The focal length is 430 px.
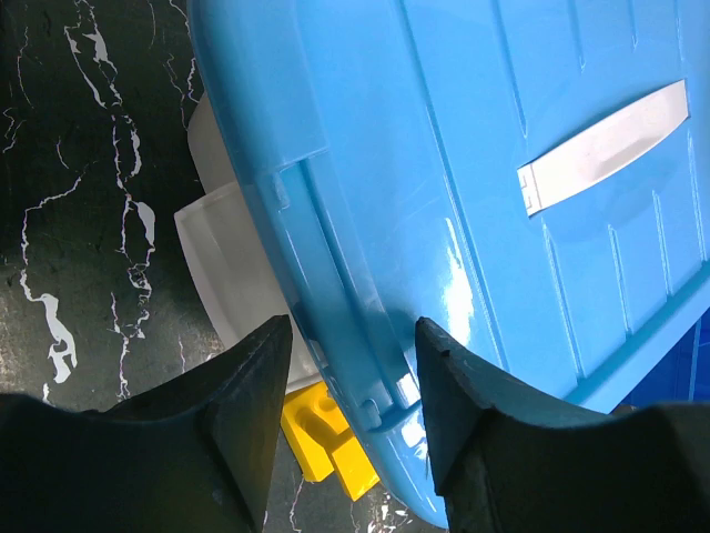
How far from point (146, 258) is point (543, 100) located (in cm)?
23.4

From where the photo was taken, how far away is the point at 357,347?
13.7cm

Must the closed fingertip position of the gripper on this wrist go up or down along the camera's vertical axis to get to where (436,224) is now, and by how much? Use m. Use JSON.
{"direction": "up", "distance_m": 0.035}

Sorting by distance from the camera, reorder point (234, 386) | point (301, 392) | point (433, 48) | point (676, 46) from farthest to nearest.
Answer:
point (301, 392) > point (676, 46) > point (433, 48) > point (234, 386)

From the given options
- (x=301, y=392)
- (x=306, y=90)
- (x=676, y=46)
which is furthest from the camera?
(x=301, y=392)

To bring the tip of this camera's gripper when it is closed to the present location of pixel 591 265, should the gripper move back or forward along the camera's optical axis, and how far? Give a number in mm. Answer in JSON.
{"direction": "forward", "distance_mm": 53}

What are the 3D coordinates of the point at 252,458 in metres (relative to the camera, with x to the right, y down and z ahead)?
(-0.023, 0.042, 0.096)

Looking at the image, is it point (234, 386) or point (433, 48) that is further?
point (433, 48)

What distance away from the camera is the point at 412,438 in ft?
0.482

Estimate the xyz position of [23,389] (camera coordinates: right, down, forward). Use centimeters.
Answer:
(-18.7, 6.7, 24.0)

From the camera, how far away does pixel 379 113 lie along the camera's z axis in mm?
136

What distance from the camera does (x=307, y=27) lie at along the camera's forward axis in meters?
0.121

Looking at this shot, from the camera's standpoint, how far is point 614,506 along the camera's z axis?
1.66 inches

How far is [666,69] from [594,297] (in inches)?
5.09

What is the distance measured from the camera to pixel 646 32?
0.210 m

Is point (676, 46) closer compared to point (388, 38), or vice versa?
point (388, 38)

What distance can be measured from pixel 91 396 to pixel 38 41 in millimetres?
201

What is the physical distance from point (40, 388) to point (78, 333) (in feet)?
0.116

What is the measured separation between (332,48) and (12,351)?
24.0 cm

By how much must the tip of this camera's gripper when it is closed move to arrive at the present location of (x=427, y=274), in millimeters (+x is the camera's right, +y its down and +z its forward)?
(27, -18, 2)

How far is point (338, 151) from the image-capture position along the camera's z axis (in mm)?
128

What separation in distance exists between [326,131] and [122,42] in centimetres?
20.3

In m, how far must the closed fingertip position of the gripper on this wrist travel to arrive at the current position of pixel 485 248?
0.060

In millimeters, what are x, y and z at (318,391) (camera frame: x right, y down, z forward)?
(-28, 90, 322)

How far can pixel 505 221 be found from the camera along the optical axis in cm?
17.0

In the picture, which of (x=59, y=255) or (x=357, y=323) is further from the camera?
(x=59, y=255)

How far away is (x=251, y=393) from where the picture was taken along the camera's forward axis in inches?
3.70
